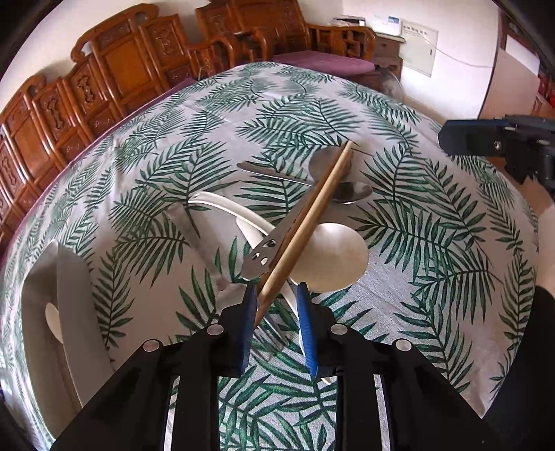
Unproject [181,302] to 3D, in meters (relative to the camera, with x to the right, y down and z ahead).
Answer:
(-0.076, 0.053, 0.151)

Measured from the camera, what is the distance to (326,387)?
0.111 m

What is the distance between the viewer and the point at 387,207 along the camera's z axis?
178mm

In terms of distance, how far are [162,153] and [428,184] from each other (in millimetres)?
353

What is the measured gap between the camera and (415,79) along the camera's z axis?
103.1cm

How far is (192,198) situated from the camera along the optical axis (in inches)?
7.67

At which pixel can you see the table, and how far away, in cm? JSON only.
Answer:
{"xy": [434, 243], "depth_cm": 15.3}

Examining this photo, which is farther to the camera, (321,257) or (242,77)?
(242,77)

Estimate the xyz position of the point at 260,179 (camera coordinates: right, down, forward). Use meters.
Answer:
(-0.017, -0.057, 0.210)

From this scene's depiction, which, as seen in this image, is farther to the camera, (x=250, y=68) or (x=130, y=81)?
(x=130, y=81)

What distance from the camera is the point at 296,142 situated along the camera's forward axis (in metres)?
0.239

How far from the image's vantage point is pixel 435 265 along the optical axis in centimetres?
14.3

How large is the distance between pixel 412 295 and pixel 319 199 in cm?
10.7

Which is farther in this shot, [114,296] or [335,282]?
[114,296]

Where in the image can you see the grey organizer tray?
(74, 312)

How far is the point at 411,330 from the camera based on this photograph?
0.121 metres

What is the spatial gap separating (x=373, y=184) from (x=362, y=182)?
11 millimetres

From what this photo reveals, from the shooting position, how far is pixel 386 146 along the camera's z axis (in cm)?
22.5

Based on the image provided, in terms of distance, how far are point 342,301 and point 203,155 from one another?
0.227 m
